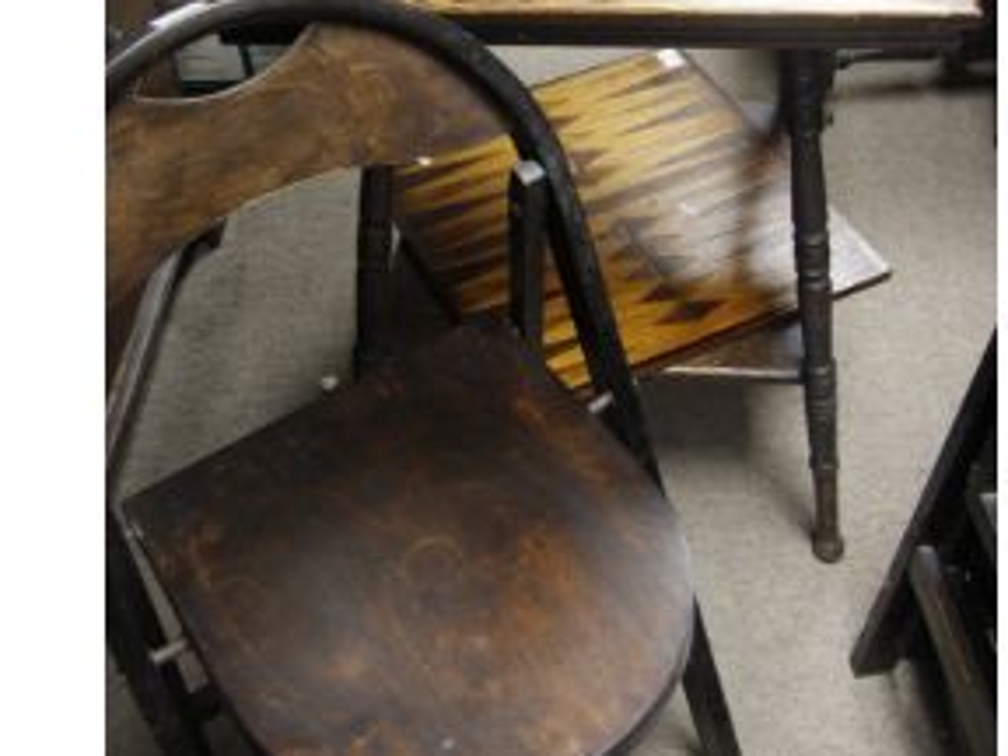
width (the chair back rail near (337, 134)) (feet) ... 1.1
